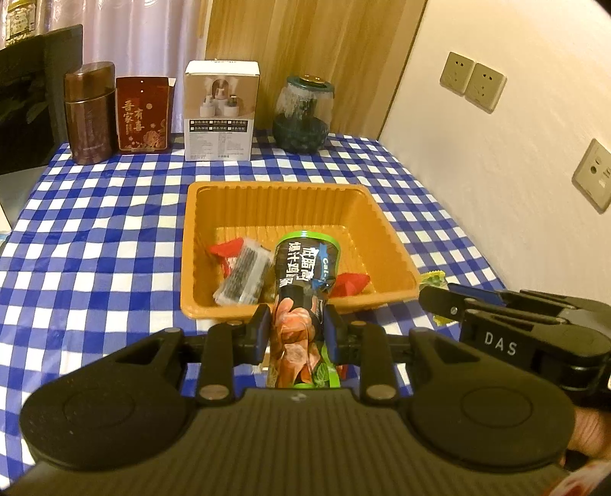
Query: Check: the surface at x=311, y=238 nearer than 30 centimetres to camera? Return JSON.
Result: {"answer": true}
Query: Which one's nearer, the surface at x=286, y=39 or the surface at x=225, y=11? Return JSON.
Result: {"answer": "surface at x=225, y=11"}
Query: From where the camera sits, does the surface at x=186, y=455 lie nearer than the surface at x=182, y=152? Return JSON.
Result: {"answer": true}
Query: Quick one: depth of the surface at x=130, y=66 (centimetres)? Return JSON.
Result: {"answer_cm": 102}
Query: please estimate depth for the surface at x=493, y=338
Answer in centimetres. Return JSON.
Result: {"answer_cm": 11}
